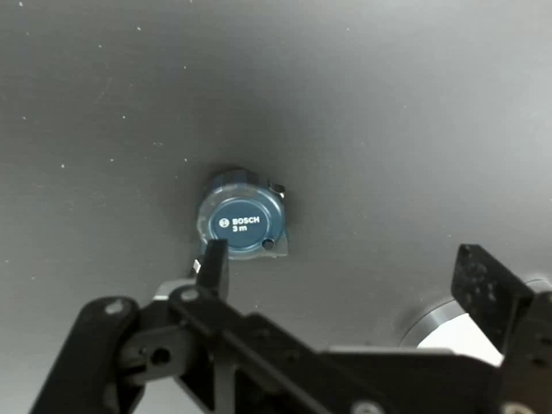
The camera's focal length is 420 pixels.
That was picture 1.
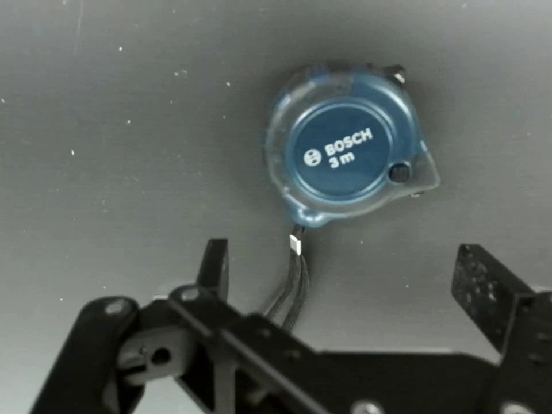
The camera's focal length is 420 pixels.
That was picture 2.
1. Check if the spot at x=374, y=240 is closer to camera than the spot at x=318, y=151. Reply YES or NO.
NO
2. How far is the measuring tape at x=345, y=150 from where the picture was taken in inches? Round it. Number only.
6
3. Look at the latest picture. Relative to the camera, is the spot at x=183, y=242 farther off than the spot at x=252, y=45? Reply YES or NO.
YES
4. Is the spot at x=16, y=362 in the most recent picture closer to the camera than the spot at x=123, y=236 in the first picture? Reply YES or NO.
YES
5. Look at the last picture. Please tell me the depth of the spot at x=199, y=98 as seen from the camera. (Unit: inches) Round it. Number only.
7
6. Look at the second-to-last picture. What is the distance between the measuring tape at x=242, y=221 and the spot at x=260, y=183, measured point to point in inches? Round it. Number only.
1
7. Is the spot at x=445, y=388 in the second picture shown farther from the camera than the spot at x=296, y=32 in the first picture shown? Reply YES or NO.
NO
